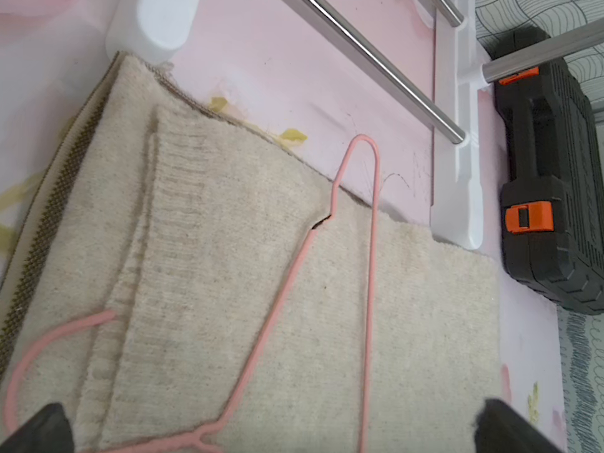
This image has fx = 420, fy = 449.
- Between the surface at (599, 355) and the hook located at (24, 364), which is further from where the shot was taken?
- the surface at (599, 355)
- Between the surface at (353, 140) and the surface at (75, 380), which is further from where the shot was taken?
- the surface at (353, 140)
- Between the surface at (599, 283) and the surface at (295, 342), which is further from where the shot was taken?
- the surface at (599, 283)
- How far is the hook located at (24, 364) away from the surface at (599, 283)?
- ~71.5 cm
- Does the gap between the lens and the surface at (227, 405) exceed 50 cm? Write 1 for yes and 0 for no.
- 0
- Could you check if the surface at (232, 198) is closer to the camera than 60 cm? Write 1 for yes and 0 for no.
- 1
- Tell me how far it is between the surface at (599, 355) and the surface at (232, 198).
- ~75.8 cm
